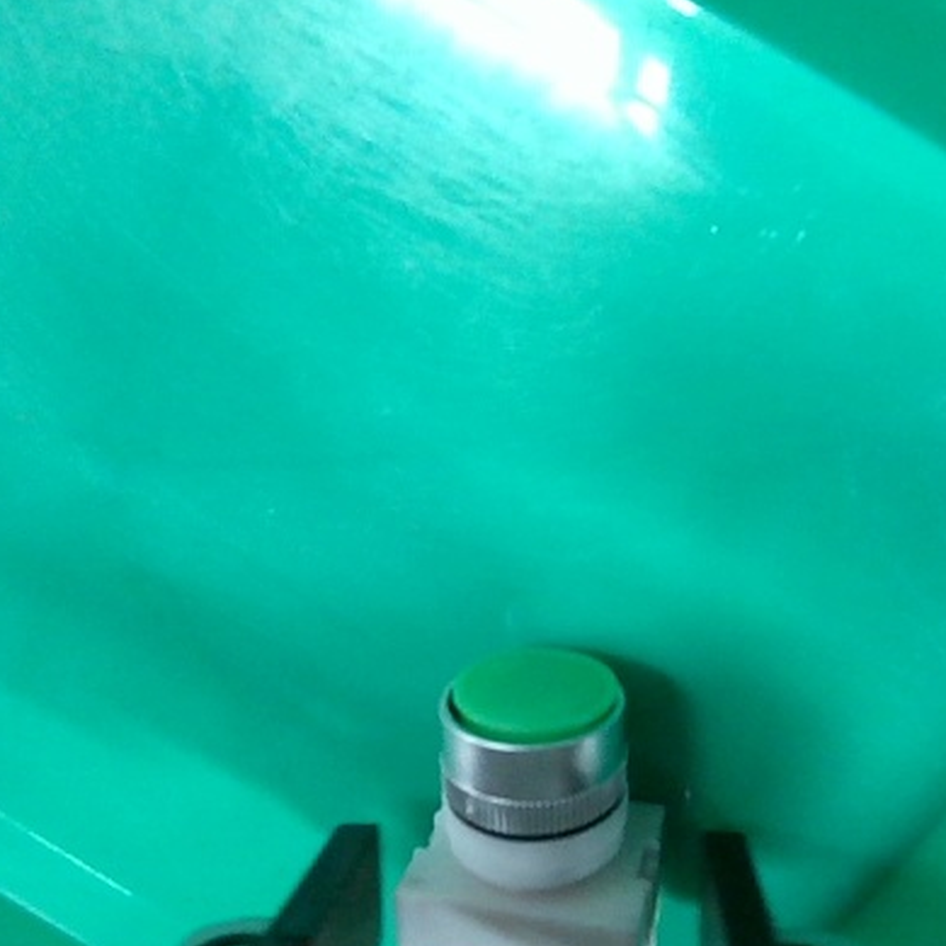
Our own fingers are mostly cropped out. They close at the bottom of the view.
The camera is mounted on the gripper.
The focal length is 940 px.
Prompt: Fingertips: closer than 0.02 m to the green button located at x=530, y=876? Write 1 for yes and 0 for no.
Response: 0

